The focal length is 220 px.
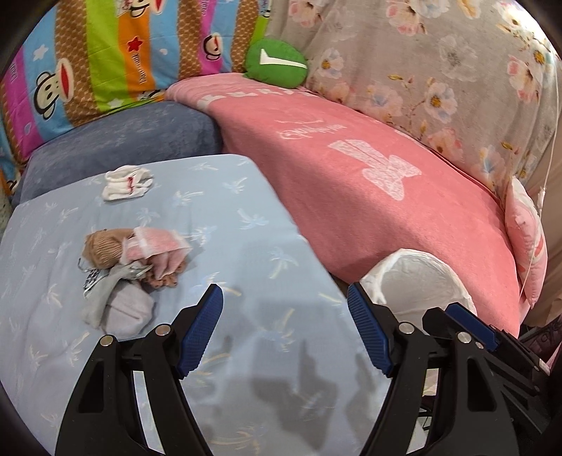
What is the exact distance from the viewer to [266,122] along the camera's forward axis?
1.689 ft

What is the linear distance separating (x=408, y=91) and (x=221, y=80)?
846 millimetres

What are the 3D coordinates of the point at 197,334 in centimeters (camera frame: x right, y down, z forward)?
(-3.7, 4.4, 7.8)

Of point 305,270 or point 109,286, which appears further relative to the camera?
point 305,270

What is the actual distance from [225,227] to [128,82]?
81.7 centimetres

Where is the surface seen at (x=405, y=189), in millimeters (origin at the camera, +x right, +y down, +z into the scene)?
(272, -92, 433)

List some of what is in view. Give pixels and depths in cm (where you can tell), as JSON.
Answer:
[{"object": "light blue sheet", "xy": [246, 246], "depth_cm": 29.1}, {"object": "bin", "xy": [418, 281], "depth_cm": 36.2}, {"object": "dark blue pillow", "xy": [123, 147], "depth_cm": 44.2}, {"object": "green cushion", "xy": [276, 63], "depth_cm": 89.0}, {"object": "crumpled white tissue", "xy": [126, 182], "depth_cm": 29.3}, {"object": "floral quilt", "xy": [439, 70]}]

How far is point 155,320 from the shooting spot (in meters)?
0.190

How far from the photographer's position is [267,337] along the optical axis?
8.29 inches

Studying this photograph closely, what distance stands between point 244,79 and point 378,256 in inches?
41.92

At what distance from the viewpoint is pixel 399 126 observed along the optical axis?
2.714ft

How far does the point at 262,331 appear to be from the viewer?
21.4 centimetres

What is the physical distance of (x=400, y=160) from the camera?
1.821ft

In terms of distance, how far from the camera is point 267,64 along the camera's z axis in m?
0.886

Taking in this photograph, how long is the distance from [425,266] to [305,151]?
0.344 m

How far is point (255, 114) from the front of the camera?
21.51 inches

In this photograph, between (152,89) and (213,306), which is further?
(152,89)

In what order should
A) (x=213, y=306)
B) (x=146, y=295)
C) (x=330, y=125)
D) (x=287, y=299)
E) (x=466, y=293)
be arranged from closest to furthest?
(x=213, y=306)
(x=146, y=295)
(x=287, y=299)
(x=466, y=293)
(x=330, y=125)
